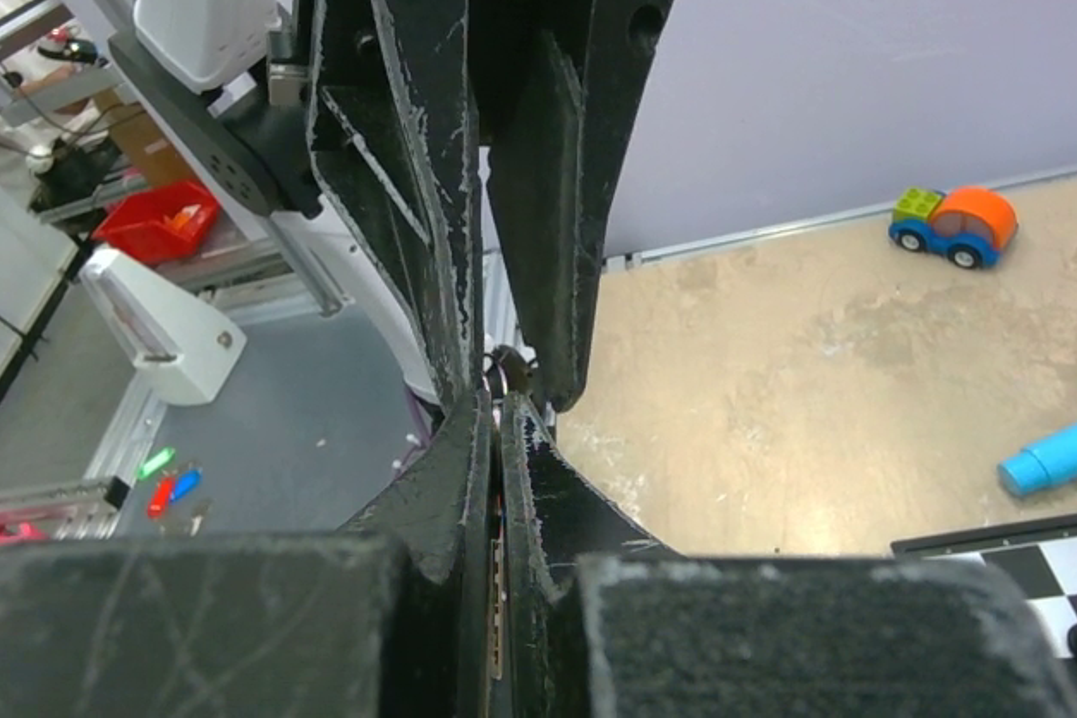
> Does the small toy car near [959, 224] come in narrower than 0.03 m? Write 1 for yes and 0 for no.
0
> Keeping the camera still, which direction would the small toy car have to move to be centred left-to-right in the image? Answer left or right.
left
